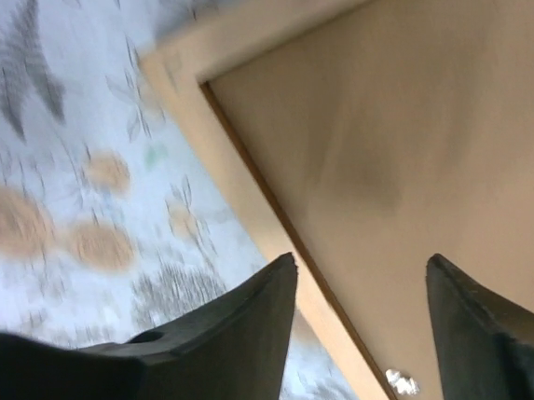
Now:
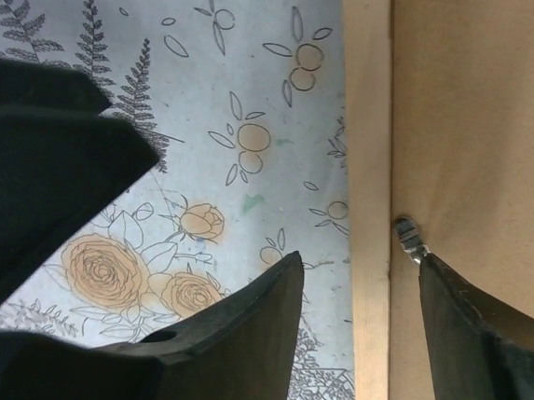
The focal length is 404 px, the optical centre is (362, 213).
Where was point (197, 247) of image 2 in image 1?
[103, 201]
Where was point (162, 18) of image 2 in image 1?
out of view
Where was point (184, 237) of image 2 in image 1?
[89, 190]
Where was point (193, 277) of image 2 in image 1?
[101, 230]
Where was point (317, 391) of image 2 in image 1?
hidden
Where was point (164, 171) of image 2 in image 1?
[63, 123]
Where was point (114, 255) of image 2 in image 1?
[14, 207]
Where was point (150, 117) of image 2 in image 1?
[44, 66]
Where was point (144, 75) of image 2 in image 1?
[34, 22]
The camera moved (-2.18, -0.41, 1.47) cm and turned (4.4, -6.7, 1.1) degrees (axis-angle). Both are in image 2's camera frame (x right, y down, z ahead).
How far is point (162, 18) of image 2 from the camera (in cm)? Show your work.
In image 1: out of view, so can't triangulate
Depth by eye ≈ 13.9 cm
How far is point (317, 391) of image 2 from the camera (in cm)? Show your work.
In image 1: hidden, so can't triangulate
Depth by eye ≈ 20.2 cm
